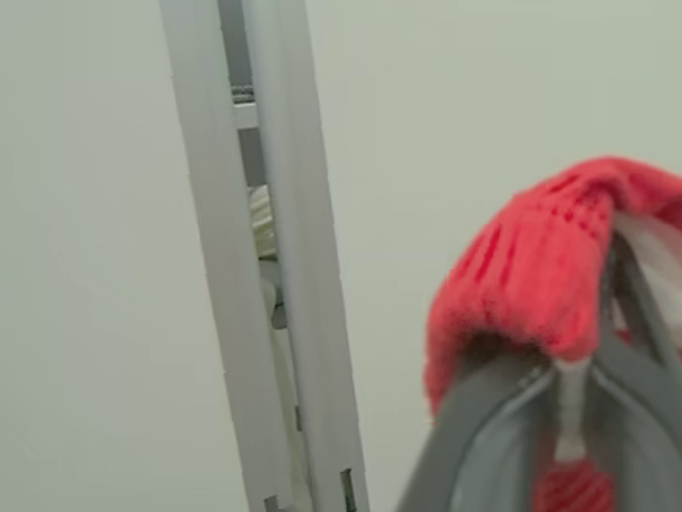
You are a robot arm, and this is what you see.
| estimated 3D distance, the surface at [410, 20] to the surface at [293, 398] | 28 cm |
| the surface at [277, 322] camera depth | 54 cm |
| distance from camera to the surface at [319, 395] | 55 cm |
| the surface at [99, 389] ↔ the surface at [212, 242] distance | 11 cm |
| the surface at [146, 232] distance to camera | 49 cm |
| range to the surface at [212, 242] | 51 cm |
| camera depth of the surface at [410, 20] | 53 cm |
| Distance (the surface at [146, 232], the surface at [277, 322]) | 11 cm |
